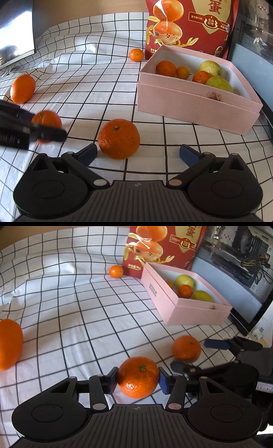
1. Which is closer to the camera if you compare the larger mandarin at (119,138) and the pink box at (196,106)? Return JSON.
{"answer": "larger mandarin"}
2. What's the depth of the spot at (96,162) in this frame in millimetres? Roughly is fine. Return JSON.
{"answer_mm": 143}
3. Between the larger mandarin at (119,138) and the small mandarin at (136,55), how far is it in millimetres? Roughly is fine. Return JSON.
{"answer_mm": 302}
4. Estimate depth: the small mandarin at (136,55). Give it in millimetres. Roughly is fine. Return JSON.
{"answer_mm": 350}
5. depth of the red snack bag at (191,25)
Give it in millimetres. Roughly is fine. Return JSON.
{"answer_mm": 248}
